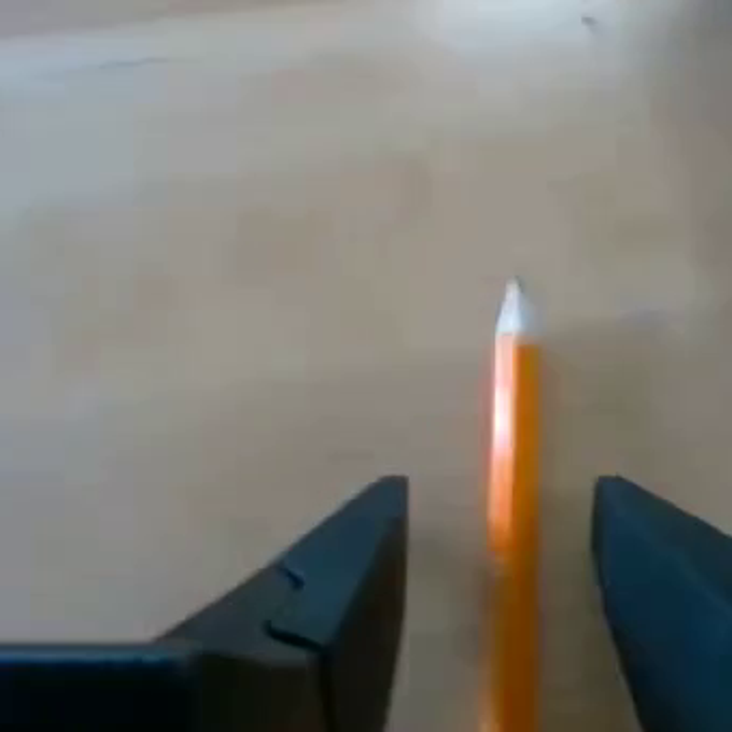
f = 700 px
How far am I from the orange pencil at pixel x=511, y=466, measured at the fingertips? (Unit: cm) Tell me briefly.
approx 0.9 cm

